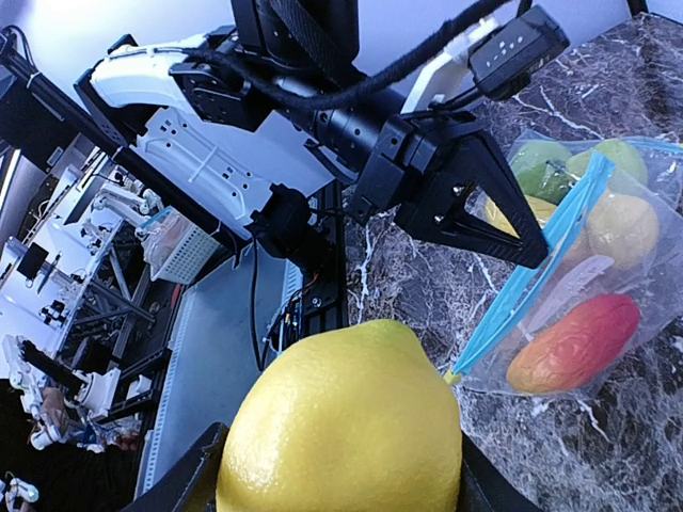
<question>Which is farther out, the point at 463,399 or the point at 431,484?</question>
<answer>The point at 463,399</answer>
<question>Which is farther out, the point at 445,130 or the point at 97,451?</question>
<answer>The point at 97,451</answer>
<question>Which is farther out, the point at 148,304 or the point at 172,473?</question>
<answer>The point at 148,304</answer>
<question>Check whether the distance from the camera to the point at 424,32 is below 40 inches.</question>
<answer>Yes</answer>
